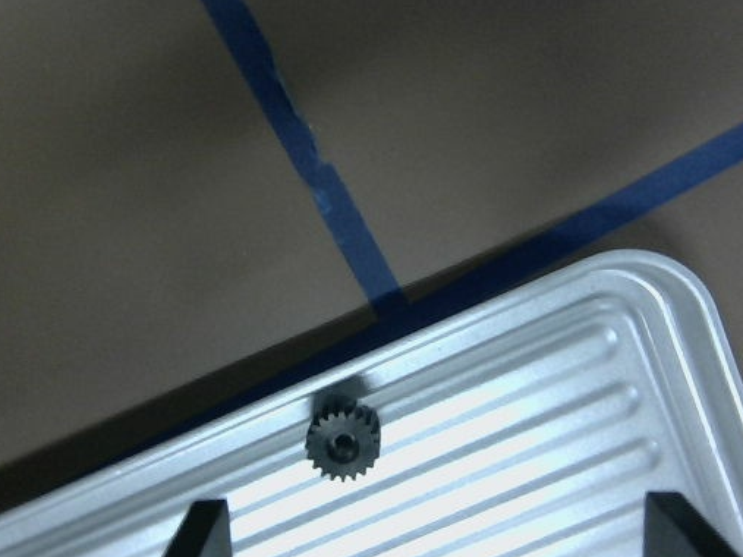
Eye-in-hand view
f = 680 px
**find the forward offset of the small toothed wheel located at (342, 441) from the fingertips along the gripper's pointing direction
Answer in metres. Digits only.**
0.038

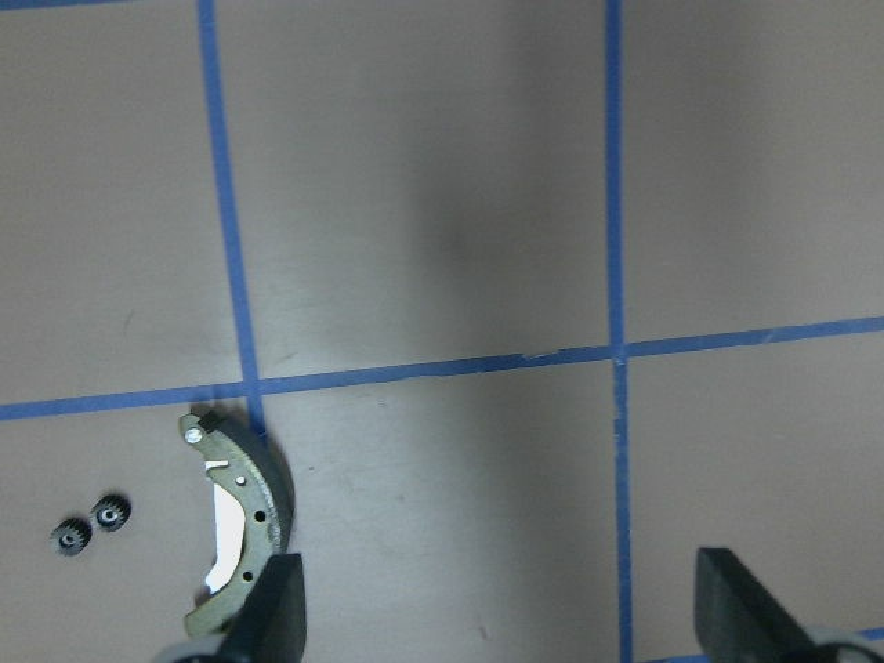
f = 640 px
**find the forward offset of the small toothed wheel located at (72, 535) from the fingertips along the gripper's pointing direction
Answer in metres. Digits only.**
0.239

